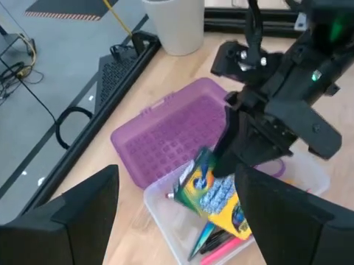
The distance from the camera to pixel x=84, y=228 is 0.067 metres.
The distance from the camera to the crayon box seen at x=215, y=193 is 0.269 metres.
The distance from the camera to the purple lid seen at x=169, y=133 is 0.416 metres.
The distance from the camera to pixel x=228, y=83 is 0.480 metres.
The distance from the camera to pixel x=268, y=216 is 0.083 metres.
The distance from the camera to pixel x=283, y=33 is 0.514 metres.
